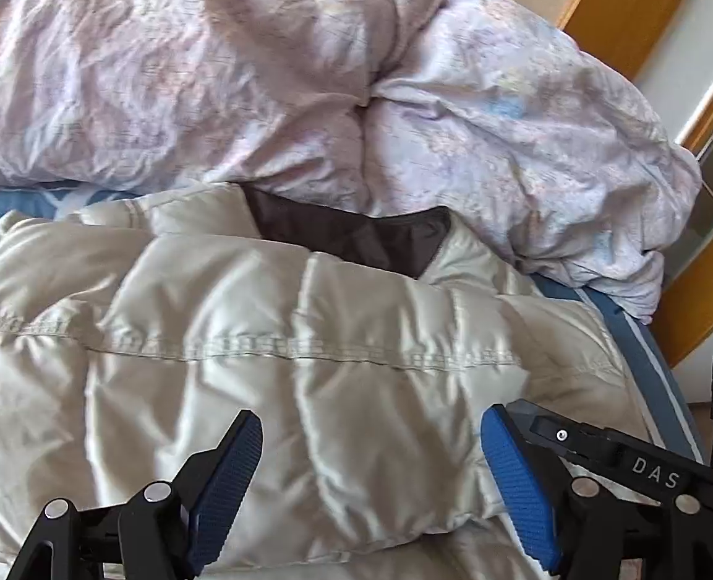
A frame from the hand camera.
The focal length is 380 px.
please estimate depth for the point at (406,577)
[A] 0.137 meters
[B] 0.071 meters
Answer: [A] 0.137 meters
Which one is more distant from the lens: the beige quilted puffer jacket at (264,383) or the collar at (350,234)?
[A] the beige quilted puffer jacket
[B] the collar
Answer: [B] the collar
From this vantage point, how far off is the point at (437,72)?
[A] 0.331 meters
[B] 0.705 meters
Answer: [A] 0.331 meters
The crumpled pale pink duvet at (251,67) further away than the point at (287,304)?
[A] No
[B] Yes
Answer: [B] Yes
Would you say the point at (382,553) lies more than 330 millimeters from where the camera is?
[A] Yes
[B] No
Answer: [B] No
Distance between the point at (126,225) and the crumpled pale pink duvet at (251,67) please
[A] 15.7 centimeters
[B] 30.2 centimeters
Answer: [A] 15.7 centimeters
